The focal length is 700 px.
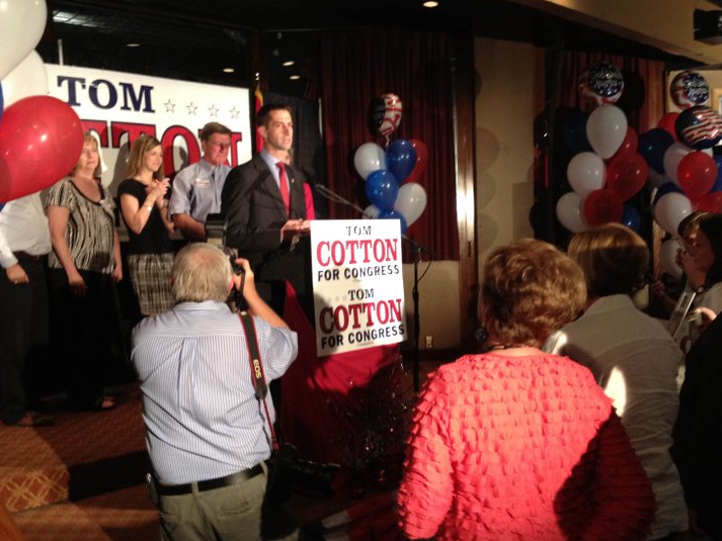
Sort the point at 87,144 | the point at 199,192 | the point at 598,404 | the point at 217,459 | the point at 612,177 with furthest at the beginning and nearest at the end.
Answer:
the point at 612,177, the point at 199,192, the point at 87,144, the point at 217,459, the point at 598,404

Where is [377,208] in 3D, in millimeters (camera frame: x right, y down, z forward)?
(116, -445, 5031)

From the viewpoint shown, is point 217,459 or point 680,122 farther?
point 680,122

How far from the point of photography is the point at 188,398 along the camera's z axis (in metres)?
1.80

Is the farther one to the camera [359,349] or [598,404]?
[359,349]

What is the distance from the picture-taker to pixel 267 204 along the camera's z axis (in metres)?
3.06

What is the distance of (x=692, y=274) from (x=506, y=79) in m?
3.71

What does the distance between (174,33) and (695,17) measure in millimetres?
4308

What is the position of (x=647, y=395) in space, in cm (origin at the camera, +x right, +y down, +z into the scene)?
(63, 28, 155)

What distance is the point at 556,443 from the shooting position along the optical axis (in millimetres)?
1186

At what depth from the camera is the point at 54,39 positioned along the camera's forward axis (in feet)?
13.9

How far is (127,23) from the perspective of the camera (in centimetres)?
499

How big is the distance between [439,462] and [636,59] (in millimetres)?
5959

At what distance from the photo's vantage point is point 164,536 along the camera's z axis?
190cm

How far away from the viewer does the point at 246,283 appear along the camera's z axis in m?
2.22

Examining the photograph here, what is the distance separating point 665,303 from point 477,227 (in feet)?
8.65

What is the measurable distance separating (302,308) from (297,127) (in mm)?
2895

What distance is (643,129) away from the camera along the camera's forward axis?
20.3 feet

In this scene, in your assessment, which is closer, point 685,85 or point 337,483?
point 337,483

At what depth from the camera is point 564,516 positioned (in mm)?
1211

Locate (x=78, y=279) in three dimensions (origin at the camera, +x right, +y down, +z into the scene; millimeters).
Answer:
(-1415, 45, 3483)

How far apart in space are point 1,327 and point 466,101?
154 inches

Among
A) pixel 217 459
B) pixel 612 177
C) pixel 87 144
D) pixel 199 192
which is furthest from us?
pixel 612 177
